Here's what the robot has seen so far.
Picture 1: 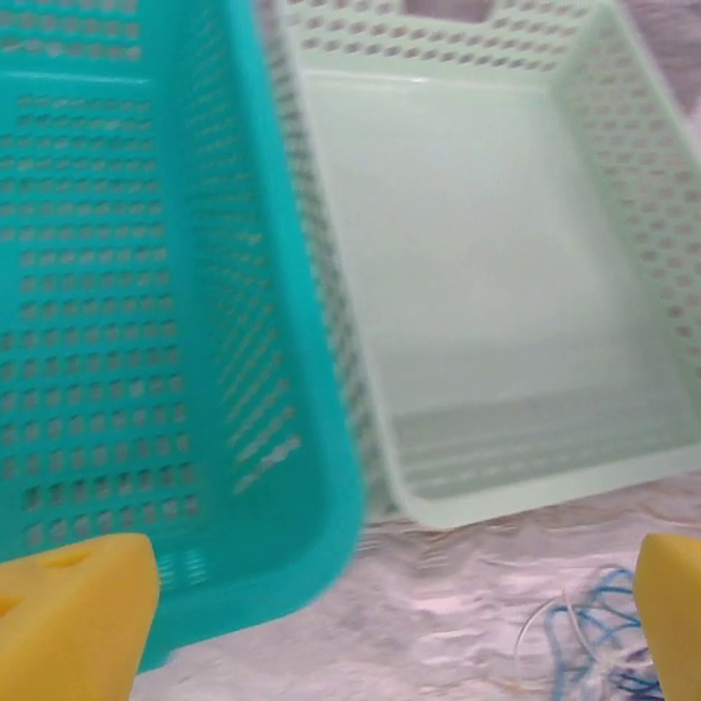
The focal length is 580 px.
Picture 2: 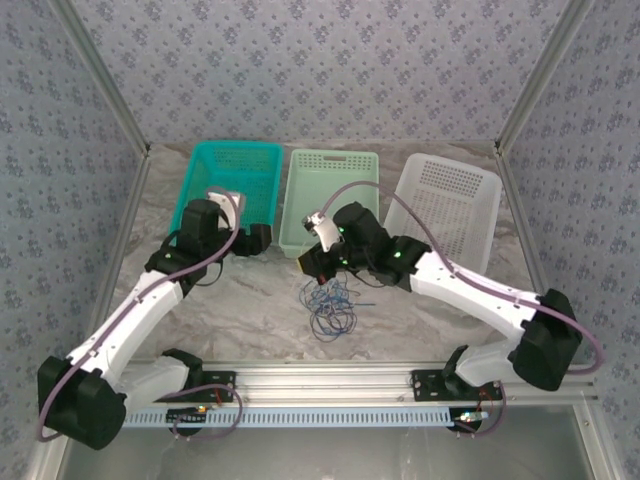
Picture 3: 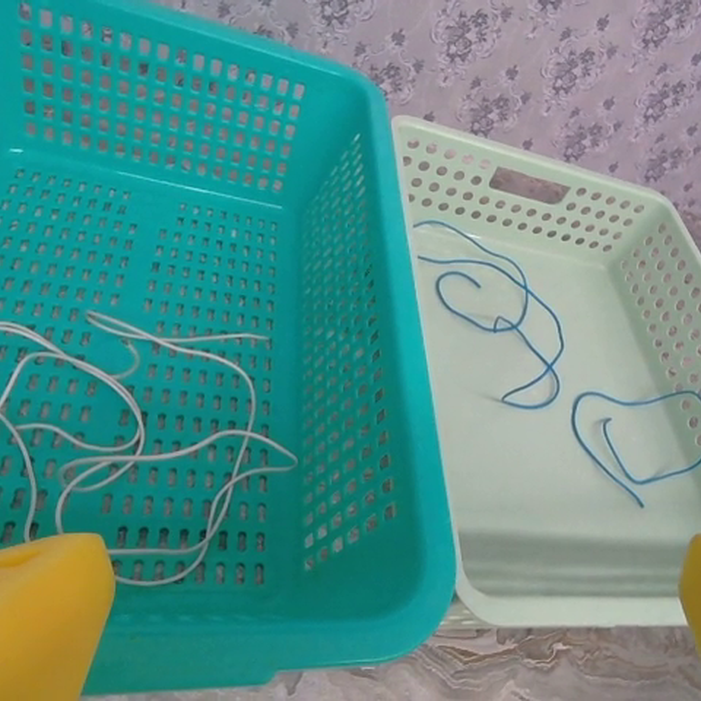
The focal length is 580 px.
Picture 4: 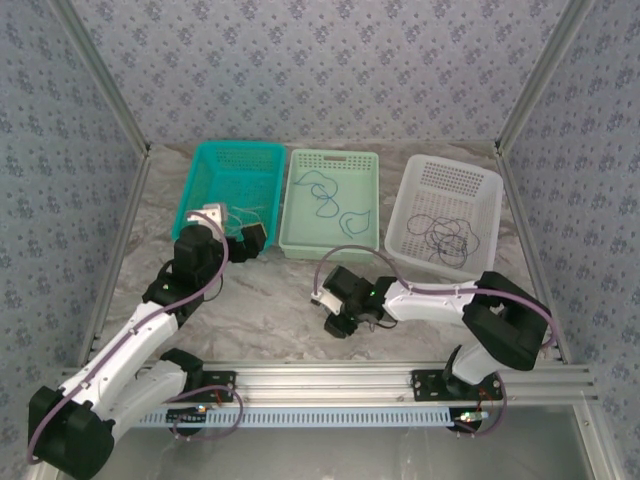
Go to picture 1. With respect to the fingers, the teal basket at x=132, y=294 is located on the left.
